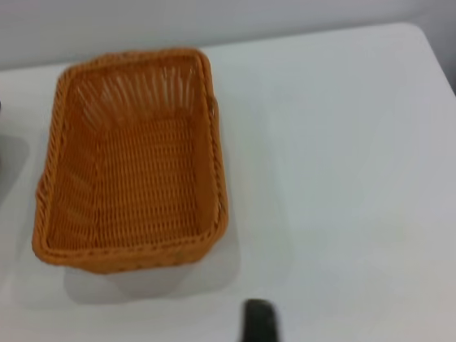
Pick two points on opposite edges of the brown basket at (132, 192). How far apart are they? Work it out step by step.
Physical span ≈ 19.2 cm
Opposite edges: (45, 169), (221, 153)
Span in the image = √((221 − 45)² + (169 − 153)²) = 177 px
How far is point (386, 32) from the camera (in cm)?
72.6
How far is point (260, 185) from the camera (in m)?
0.59
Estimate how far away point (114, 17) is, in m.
0.73
